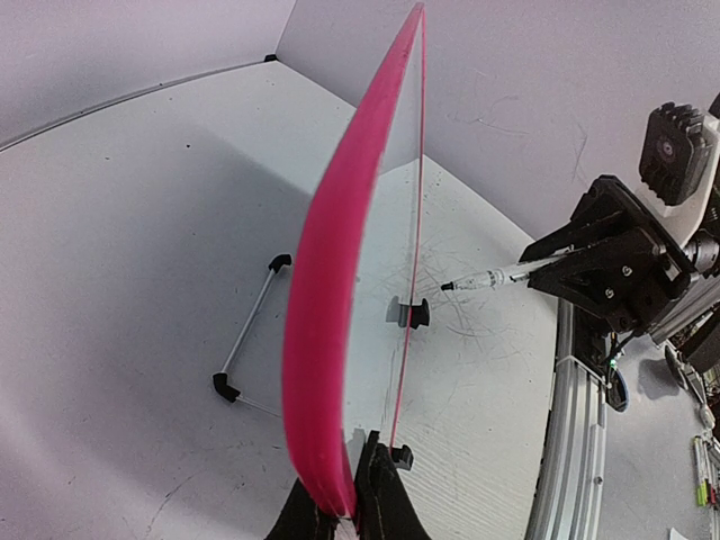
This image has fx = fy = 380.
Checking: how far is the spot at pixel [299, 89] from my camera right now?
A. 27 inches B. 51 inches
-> A. 27 inches
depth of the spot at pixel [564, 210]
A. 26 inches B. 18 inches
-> A. 26 inches
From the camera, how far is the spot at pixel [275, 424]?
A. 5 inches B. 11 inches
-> B. 11 inches
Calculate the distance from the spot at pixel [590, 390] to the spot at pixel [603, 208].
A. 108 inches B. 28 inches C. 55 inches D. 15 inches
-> D. 15 inches
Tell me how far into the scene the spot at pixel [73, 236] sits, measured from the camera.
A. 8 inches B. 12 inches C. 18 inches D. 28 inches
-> B. 12 inches
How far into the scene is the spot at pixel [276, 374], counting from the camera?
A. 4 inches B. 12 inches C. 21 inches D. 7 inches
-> B. 12 inches
